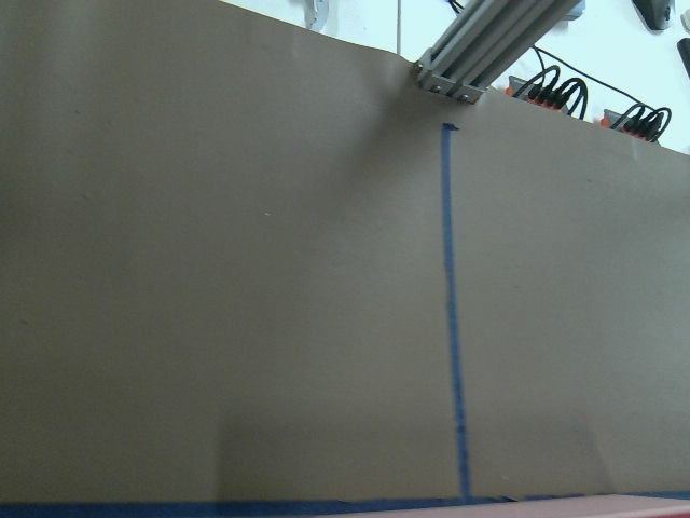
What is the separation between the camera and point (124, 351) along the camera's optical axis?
0.338 m

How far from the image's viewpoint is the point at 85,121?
0.369 metres

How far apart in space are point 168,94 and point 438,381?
32.0 centimetres

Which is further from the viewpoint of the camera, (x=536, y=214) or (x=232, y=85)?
(x=536, y=214)

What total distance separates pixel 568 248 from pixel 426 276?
17.6 centimetres

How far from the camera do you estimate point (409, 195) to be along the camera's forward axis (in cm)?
46.0

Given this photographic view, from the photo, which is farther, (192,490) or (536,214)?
(536,214)

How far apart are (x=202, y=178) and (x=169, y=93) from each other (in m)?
0.075

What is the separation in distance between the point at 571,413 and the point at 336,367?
0.234 metres

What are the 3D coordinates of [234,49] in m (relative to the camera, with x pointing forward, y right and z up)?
(0.432, -0.096, 0.183)

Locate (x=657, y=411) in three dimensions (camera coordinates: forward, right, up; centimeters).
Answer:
(50.2, 31.3, -15.0)

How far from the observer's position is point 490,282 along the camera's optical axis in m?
0.467

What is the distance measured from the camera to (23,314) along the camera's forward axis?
1.056ft

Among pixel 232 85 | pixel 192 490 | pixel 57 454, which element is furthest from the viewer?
pixel 232 85

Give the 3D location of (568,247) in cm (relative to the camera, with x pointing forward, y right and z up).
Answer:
(51.7, 23.0, 1.5)

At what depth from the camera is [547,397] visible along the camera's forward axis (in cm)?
45.7

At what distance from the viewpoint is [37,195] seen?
0.344 m

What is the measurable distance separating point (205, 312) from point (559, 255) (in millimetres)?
352

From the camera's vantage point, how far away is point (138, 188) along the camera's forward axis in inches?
14.59

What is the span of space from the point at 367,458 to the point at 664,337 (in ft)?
1.199

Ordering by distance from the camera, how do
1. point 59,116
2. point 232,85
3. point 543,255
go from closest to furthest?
point 59,116, point 232,85, point 543,255

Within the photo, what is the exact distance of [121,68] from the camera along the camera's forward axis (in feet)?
1.279

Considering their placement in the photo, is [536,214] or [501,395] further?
[536,214]
